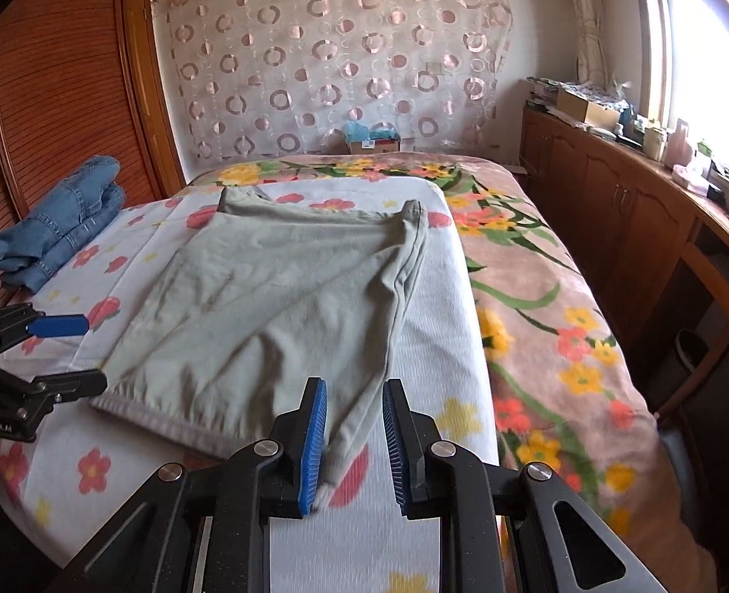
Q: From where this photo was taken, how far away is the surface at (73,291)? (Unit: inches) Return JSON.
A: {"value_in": 11.4}
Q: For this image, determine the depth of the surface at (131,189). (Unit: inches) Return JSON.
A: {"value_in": 40.2}
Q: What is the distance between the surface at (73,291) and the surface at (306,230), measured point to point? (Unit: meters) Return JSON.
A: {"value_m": 0.317}
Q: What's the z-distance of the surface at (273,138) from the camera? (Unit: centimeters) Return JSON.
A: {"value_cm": 189.1}
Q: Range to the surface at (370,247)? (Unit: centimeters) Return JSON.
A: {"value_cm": 29.0}
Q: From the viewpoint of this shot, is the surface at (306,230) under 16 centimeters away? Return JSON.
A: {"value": false}
